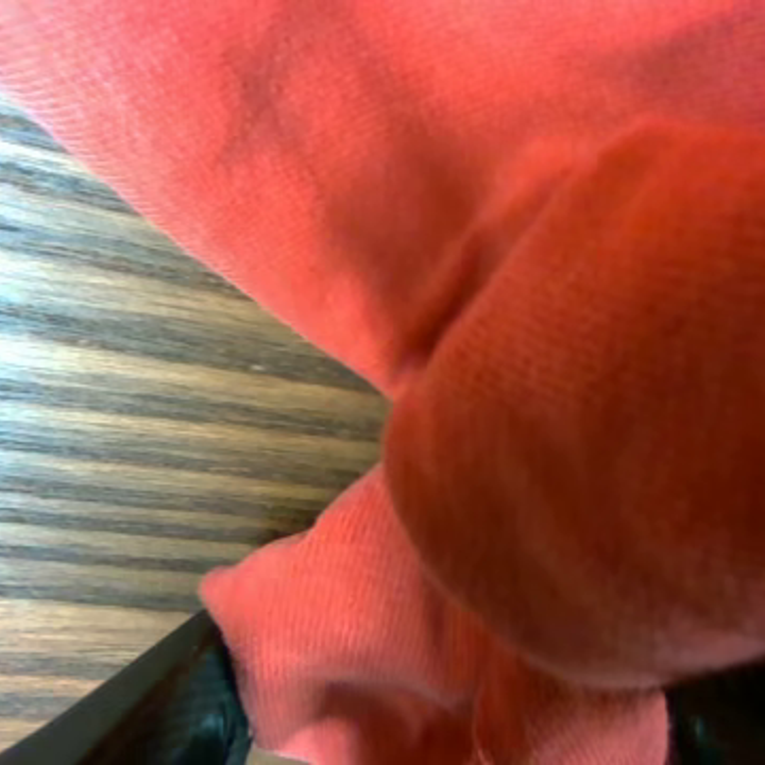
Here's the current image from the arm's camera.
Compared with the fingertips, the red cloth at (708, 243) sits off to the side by 2.1 cm to the right.
